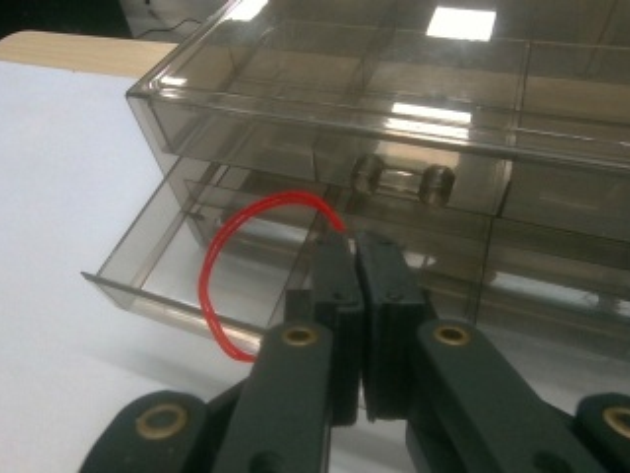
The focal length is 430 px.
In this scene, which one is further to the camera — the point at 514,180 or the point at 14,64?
the point at 14,64

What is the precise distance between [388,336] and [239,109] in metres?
0.12

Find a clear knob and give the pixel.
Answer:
[404, 178]

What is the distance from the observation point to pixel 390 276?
0.08 meters

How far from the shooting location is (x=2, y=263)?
262mm

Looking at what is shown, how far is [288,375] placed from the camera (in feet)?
0.20

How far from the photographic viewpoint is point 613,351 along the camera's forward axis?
193mm

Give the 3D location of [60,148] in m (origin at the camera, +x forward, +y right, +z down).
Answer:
(0.325, -0.196, -0.067)

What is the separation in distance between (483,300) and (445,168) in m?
0.10

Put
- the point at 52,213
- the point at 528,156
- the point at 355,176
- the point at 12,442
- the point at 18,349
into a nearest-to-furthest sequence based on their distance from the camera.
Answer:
the point at 528,156
the point at 355,176
the point at 12,442
the point at 18,349
the point at 52,213

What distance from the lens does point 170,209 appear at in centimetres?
20.8

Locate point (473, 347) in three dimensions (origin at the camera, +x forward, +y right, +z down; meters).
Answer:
(0.067, 0.025, 0.017)

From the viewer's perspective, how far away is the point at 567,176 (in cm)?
13.2

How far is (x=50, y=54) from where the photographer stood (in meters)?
0.44

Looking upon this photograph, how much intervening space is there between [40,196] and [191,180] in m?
0.15

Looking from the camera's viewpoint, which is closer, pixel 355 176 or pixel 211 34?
pixel 355 176

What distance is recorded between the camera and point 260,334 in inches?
5.65

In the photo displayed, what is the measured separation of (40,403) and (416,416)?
20.6cm
